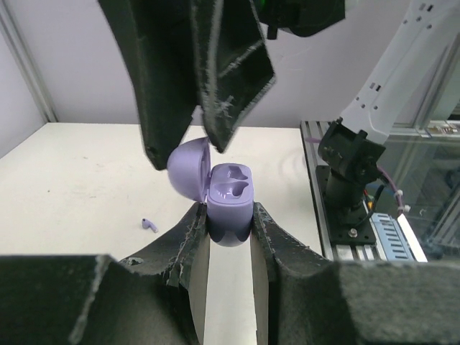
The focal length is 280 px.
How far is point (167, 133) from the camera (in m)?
0.14
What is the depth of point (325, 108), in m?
0.74
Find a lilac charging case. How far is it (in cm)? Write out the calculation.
Position in the image: (226, 187)
Endpoints: (185, 142), (249, 229)
Span in the image = √((249 - 185)² + (229 - 142)²) = 108 px
Real span ≈ 4.8 cm
Depth = focal length × real span / span in the image = 280 × 4.8 / 108 = 12.4 cm
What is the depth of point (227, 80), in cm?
13.7
